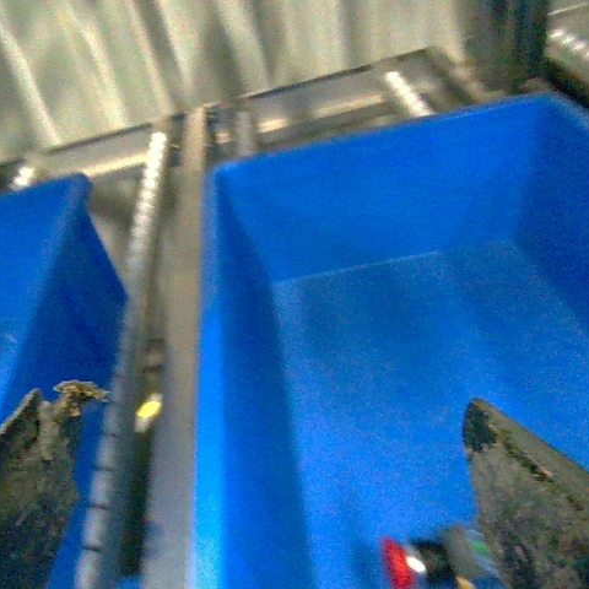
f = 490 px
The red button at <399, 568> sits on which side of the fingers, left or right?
right
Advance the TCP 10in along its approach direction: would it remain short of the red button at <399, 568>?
no
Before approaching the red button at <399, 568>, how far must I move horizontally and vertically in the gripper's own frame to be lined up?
right 3.9in, then down 9.2in
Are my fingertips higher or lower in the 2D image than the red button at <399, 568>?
higher
